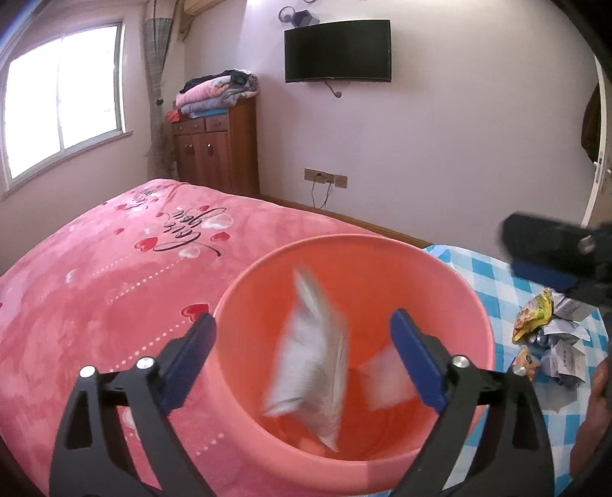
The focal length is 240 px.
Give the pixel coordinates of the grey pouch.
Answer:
(314, 367)

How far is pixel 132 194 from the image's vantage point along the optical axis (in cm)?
112.0

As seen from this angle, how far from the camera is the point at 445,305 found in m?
0.19

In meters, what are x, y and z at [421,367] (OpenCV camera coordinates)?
(0.044, 0.044, 0.071)

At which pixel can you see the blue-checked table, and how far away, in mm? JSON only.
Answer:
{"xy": [493, 279], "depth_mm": 359}

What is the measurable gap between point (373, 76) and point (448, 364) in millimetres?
1454

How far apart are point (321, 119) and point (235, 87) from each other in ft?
2.20

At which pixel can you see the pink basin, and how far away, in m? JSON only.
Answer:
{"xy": [474, 306], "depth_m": 0.149}

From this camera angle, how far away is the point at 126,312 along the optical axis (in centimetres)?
41.8

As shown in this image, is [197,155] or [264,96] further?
[197,155]

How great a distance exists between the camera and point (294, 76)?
1.27m

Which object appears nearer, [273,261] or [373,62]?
[273,261]

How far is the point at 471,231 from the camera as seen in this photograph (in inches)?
48.58

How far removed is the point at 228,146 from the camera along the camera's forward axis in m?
1.61

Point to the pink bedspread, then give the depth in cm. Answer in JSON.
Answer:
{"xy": [115, 275], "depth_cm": 51.1}

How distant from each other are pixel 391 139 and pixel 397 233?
649 mm

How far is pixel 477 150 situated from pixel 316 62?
112.3cm

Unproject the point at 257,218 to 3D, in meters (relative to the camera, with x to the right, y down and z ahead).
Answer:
(-0.150, -0.104, 0.762)

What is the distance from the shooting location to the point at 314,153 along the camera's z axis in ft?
5.28

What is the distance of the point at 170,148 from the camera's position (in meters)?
2.02

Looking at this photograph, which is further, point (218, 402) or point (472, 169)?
point (472, 169)
